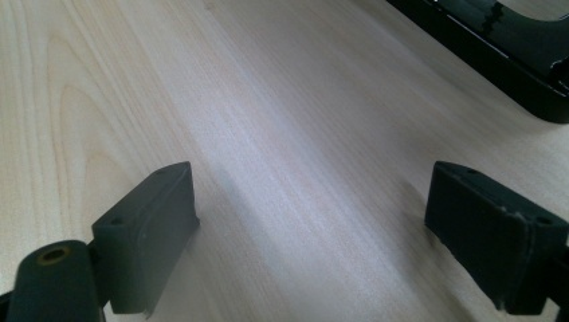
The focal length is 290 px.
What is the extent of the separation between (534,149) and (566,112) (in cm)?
2.0

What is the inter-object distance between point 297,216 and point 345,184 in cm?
2.2

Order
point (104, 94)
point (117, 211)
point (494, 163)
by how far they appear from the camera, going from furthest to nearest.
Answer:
1. point (104, 94)
2. point (494, 163)
3. point (117, 211)

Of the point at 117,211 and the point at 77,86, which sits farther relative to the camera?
the point at 77,86

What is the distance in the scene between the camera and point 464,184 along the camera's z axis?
2.89 inches

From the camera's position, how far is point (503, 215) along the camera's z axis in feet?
0.205

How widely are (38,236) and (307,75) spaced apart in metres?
0.122

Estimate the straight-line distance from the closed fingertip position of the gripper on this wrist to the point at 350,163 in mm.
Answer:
18

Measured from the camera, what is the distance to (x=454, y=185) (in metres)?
0.077

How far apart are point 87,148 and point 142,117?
0.97 inches

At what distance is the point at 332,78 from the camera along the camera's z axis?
5.25 inches

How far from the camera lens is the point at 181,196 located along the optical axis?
8.0 cm

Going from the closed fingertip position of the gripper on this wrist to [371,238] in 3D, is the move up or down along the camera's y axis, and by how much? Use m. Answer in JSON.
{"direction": "down", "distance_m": 0.020}

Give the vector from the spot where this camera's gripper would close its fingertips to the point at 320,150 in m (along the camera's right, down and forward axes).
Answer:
(0.005, -0.010, 0.003)

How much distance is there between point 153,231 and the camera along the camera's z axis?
0.065 meters

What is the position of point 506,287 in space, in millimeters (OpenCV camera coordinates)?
(48, 28, 63)

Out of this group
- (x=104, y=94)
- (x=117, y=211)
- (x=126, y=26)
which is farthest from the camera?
(x=126, y=26)

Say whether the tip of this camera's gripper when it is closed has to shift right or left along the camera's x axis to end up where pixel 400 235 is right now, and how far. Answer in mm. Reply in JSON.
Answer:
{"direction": "right", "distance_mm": 31}

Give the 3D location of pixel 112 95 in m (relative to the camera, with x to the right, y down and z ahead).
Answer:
(-0.078, -0.029, 0.131)

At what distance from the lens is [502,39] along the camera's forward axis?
0.125 meters

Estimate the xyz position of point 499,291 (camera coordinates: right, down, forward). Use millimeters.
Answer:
(48, 29, 65)

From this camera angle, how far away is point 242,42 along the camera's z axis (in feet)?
0.481

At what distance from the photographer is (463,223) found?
0.074m

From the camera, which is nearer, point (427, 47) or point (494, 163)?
point (494, 163)

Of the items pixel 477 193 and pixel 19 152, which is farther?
pixel 19 152

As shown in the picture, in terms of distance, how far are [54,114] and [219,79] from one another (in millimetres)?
73

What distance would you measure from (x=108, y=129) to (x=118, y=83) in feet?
0.085
